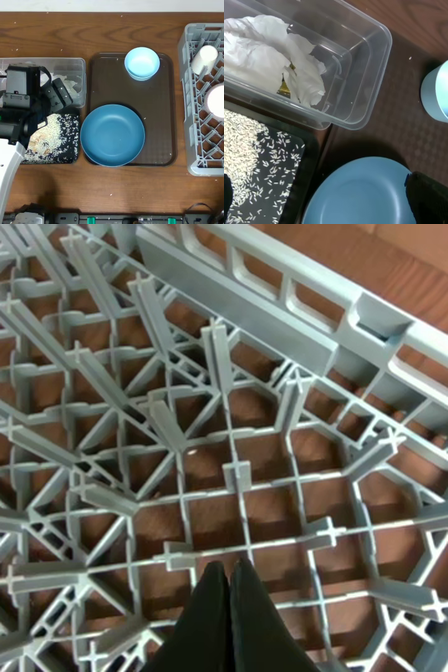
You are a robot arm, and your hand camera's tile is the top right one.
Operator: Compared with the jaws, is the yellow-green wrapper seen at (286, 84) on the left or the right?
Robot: left
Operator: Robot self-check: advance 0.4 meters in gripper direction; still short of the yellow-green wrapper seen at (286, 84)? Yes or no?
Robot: no
